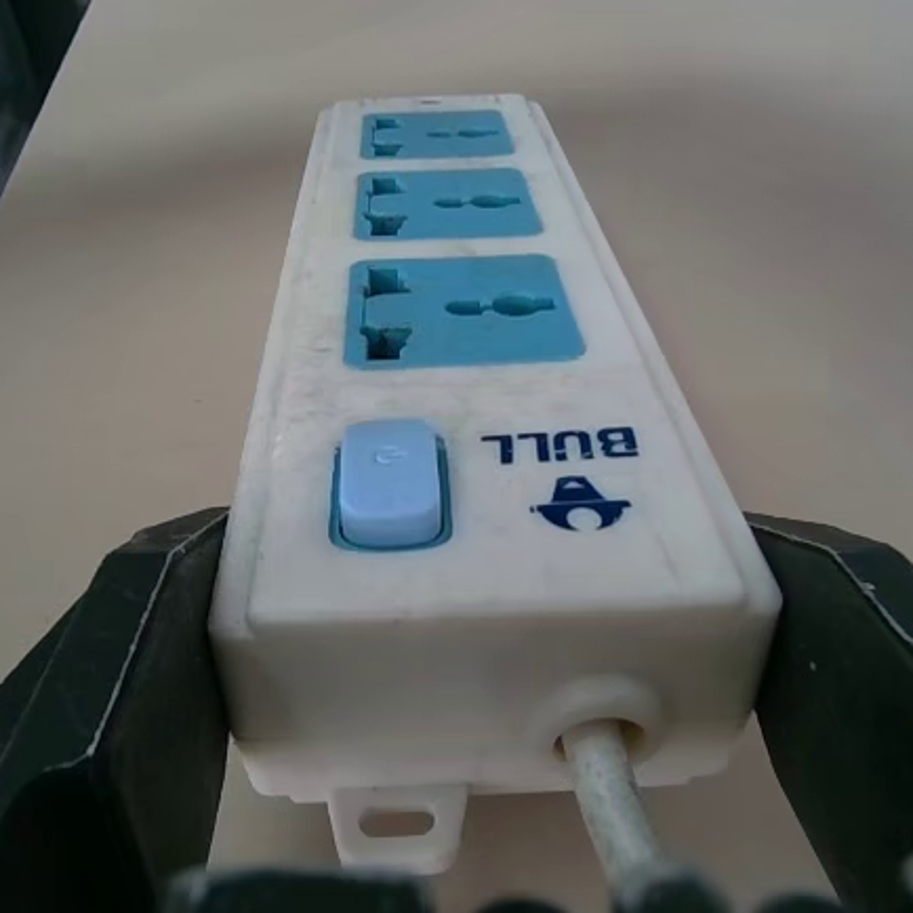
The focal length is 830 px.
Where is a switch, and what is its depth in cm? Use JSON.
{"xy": [390, 491], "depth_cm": 8.6}
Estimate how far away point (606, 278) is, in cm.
12.9
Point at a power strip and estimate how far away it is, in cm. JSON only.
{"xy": [493, 552], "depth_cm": 8.2}
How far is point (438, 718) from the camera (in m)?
0.084
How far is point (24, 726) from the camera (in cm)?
6.0
